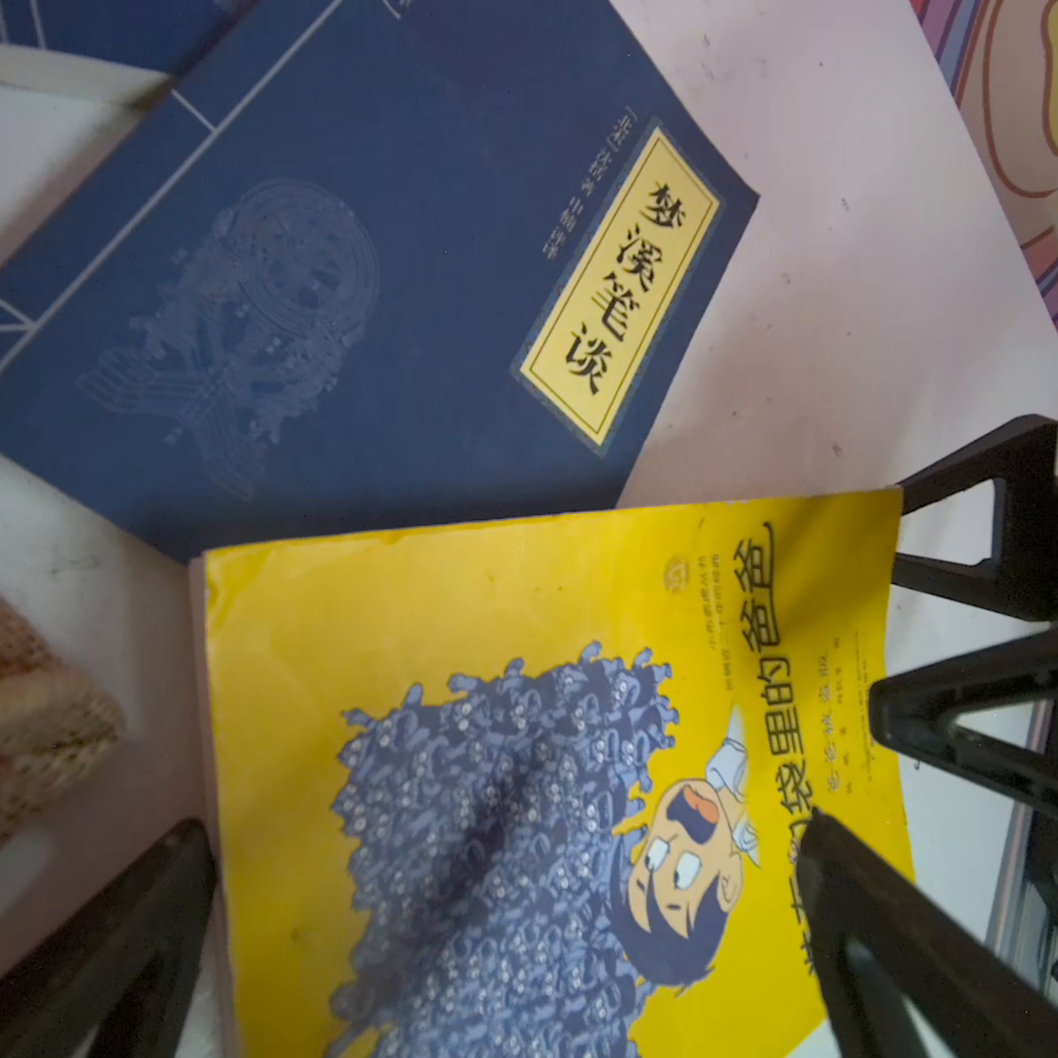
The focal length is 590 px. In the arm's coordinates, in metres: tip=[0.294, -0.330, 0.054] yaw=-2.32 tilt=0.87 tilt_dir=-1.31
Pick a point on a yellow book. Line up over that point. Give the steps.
Yellow book: at (540, 721)
Where the gripper would land: (450, 831)
Error right in the image ≈ 0.018 m
Error up in the image ≈ 0.017 m
Image right, in the arm's axes = (cos(yaw), sin(yaw)) = (cos(-2.32), sin(-2.32)) = (-0.681, -0.732)
Image up, in the arm's axes = (-sin(yaw), cos(yaw)) = (0.732, -0.681)
Move = error right × image right + error up × image up = 0.018 × (-0.681, -0.732) + 0.017 × (0.732, -0.681) = (0.000, -0.025) m
Goal = tip + move = (0.294, -0.330) + (0.000, -0.025) = (0.294, -0.355) m
Length of the move = √(0.000² + (-0.025)²) = 0.025 m
Lined up before moving (within 0.02 m)? 0.025 ≥ 0.02, so no
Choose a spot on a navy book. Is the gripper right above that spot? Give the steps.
Navy book: at (352, 310)
Where the gripper would land: (450, 831)
Error right in the image ≈ -0.021 m
Error up in the image ≈ 0.098 m
Image right, in the arm's axes = (cos(yaw), sin(yaw)) = (cos(-2.32), sin(-2.32)) = (-0.681, -0.732)
Image up, in the arm's axes = (-sin(yaw), cos(yaw)) = (0.732, -0.681)
Move = error right × image right + error up × image up = -0.021 × (-0.681, -0.732) + 0.098 × (0.732, -0.681) = (0.086, -0.051) m
Goal = tip + move = (0.294, -0.330) + (0.086, -0.051) = (0.380, -0.381) m
Length of the move = √(0.086² + (-0.051)²) = 0.100 m
Lined up (within 0.02 m)? 0.100 ≥ 0.02, so no
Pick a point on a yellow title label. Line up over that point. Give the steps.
Yellow title label: at (599, 328)
Where the gripper would land: (450, 831)
Error right in the image ≈ 0.047 m
Error up in the image ≈ 0.113 m
Image right, in the arm's axes = (cos(yaw), sin(yaw)) = (cos(-2.32), sin(-2.32)) = (-0.681, -0.732)
Image up, in the arm's axes = (-sin(yaw), cos(yaw)) = (0.732, -0.681)
Move = error right × image right + error up × image up = 0.047 × (-0.681, -0.732) + 0.113 × (0.732, -0.681) = (0.051, -0.111) m
Goal = tip + move = (0.294, -0.330) + (0.051, -0.111) = (0.345, -0.441) m
Length of the move = √(0.051² + (-0.111)²) = 0.122 m
Lined up before moving (within 0.02 m)? 0.122 ≥ 0.02, so no
